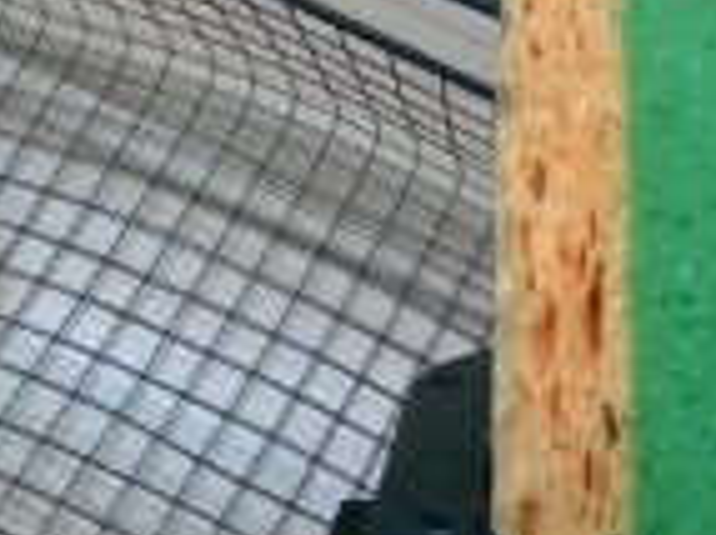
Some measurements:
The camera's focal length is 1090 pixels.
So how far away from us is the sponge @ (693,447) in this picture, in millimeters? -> The sponge @ (693,447) sits about 72 millimeters away.
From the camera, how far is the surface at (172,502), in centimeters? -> Maybe 29.1 centimeters.
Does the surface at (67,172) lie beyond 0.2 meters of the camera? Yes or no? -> Yes
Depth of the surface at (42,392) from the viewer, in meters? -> That's 0.307 meters.
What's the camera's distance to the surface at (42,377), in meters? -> Looks like 0.308 meters.
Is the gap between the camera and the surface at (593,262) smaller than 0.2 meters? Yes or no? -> Yes
